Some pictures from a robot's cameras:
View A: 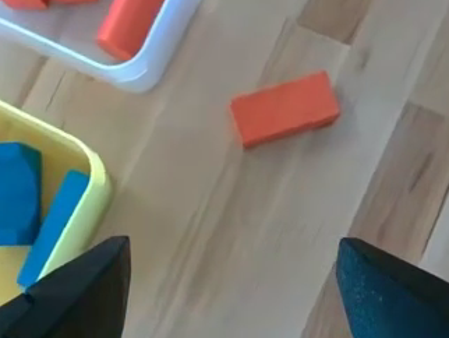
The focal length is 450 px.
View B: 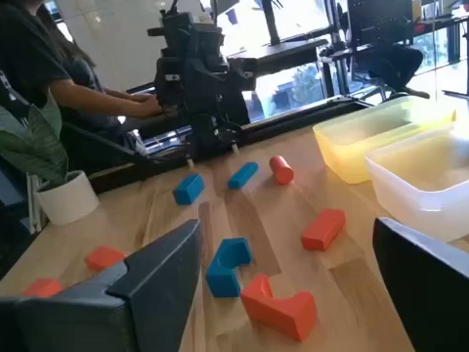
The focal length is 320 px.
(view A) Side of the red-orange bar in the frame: left.
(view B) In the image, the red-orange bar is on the right.
